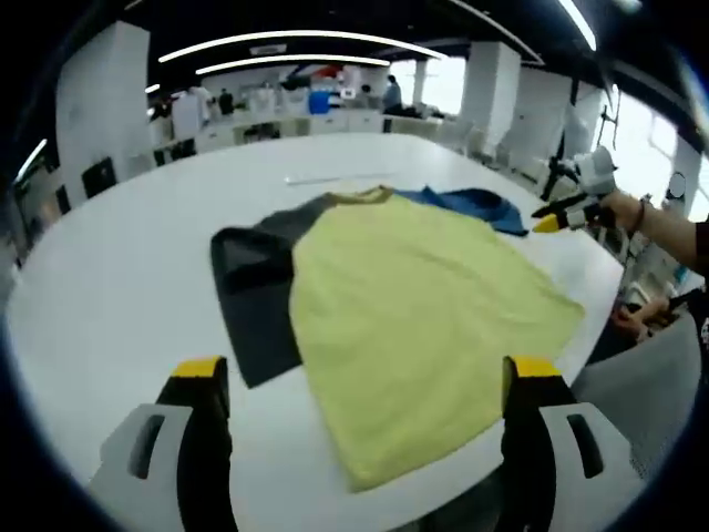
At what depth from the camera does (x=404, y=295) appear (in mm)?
252

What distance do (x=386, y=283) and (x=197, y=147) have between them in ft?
7.57

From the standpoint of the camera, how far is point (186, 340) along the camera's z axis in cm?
18.2

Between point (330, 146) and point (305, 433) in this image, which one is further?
point (330, 146)

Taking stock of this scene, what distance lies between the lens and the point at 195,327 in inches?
7.75

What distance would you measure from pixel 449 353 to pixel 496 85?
15.029ft

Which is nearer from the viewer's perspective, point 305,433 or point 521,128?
point 305,433

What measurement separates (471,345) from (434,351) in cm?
4.1

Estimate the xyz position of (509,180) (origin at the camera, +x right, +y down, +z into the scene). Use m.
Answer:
(0.532, -0.293, 0.706)

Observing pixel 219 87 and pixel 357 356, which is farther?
pixel 219 87

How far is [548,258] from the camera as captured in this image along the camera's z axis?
0.34 meters

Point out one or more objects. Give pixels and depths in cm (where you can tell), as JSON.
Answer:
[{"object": "dark grey sleeve", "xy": [255, 288], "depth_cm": 24.8}, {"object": "blue sleeve", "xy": [476, 205], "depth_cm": 45.1}, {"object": "white round table", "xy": [133, 255]}, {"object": "hem", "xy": [366, 466]}, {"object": "T-shirt", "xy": [410, 310], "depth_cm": 23.6}]

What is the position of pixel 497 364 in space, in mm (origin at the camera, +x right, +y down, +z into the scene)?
(131, 101, 186)

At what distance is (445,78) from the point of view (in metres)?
3.89

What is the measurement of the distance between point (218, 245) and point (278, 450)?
0.861 feet

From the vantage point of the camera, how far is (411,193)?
47.1 centimetres

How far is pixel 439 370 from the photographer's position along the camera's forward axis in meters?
0.18

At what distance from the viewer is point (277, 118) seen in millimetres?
1863
